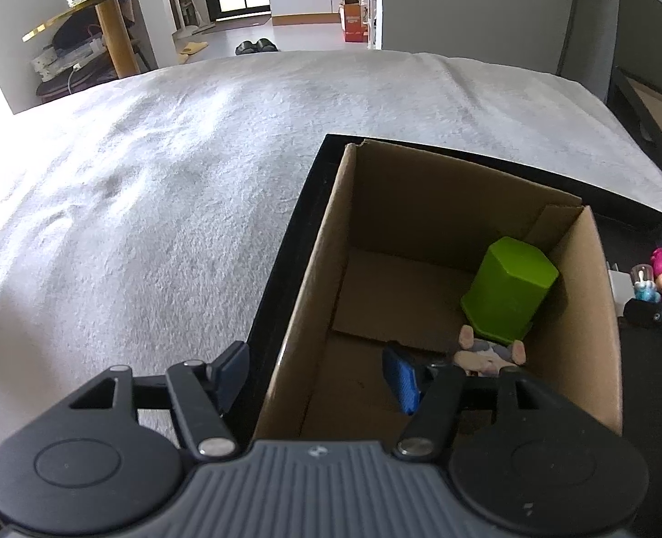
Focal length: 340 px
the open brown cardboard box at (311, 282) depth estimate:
12.1 cm
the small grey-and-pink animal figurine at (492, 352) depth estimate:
15.7 cm
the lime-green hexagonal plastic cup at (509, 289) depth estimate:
16.7 cm
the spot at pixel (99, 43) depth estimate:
92.0 cm
